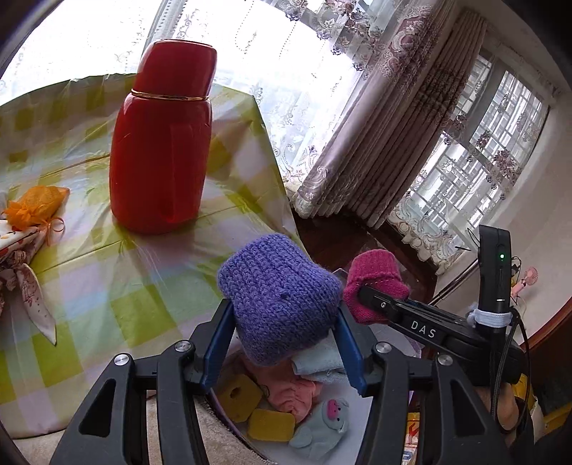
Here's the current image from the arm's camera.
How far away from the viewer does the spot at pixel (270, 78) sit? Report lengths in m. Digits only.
0.669
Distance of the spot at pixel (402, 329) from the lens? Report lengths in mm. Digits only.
144
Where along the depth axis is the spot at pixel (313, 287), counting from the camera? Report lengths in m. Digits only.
0.106
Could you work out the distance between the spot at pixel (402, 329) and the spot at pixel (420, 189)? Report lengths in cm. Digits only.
195.4
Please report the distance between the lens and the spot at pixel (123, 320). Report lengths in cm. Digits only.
16.4
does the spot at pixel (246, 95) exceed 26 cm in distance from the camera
yep
